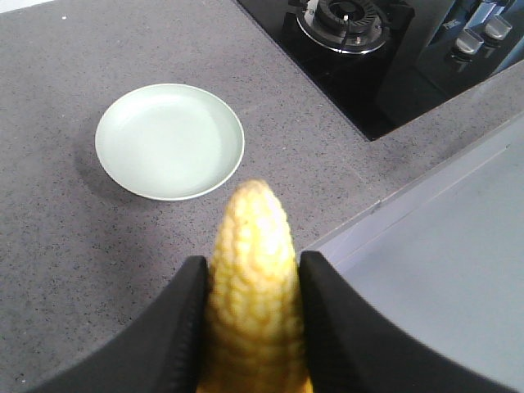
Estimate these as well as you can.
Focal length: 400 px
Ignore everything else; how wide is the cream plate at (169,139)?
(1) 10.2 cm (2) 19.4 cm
2
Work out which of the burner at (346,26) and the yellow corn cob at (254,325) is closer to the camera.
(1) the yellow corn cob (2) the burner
1
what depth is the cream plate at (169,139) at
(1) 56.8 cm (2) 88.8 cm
1
